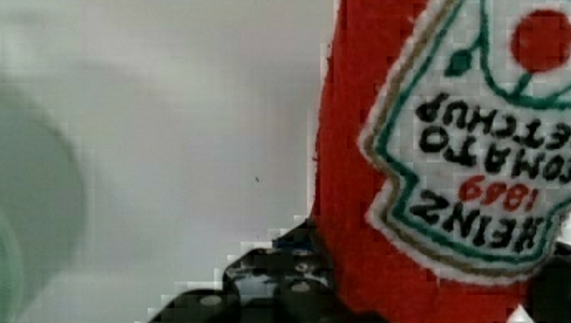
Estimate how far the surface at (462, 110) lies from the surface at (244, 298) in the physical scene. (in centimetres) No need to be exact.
6 centimeters

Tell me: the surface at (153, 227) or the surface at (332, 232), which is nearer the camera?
the surface at (332, 232)

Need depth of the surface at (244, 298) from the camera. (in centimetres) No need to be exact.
11 centimeters

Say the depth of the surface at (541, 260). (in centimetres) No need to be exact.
13 centimeters

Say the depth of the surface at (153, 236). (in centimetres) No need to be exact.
25 centimeters

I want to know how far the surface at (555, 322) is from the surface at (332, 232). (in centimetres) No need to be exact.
6 centimeters

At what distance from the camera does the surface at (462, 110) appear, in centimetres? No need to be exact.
11 centimeters

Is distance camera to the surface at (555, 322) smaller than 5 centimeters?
no

